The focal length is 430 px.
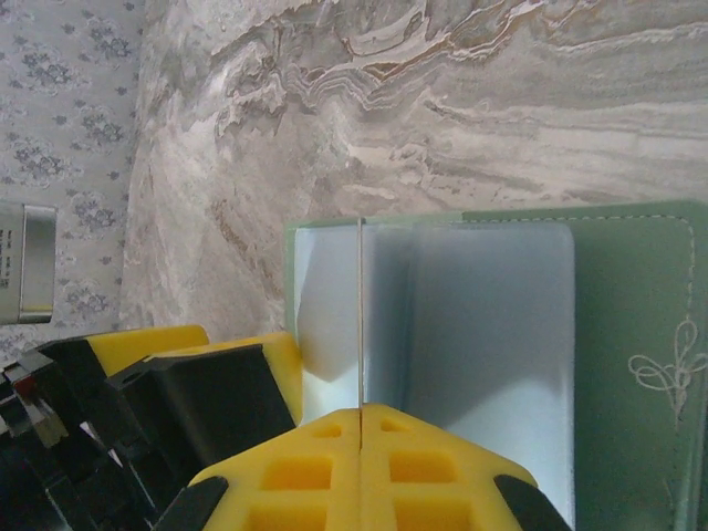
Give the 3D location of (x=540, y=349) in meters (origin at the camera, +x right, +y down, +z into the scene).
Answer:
(0.043, 0.019, 0.099)

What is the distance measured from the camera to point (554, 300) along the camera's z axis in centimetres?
9.7

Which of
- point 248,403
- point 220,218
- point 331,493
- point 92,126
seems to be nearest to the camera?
point 331,493

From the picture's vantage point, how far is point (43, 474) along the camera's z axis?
130 mm

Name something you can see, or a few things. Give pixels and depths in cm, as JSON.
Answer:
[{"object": "open card holder", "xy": [631, 321], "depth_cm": 9.1}]

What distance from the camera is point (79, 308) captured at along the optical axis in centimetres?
55.8

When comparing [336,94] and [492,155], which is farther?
[336,94]

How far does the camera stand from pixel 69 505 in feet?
0.42

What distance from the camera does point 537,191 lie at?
11.3 cm

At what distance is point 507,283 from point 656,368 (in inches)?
1.37

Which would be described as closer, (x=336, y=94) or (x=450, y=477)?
(x=450, y=477)

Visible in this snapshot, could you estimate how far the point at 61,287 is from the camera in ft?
1.79

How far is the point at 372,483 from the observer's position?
0.06m

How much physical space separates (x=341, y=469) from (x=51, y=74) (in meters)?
0.66

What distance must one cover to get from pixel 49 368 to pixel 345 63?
0.17m

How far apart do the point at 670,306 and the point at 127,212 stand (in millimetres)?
569

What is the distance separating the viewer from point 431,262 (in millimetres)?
128

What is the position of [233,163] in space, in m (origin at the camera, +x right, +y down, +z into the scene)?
(-0.079, -0.067, 0.279)
